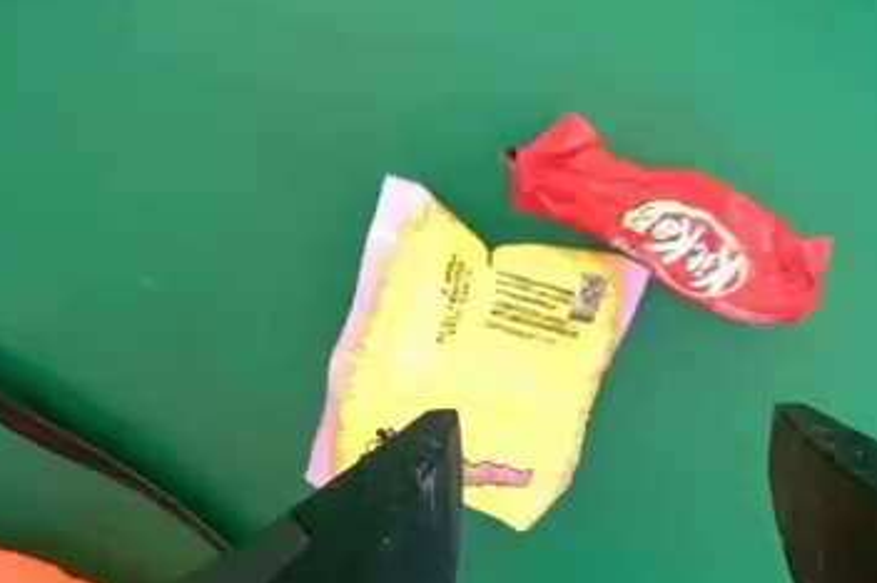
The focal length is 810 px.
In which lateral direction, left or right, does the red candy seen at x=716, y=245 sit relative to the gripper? right
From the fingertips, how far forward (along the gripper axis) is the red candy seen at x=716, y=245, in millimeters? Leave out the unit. 102
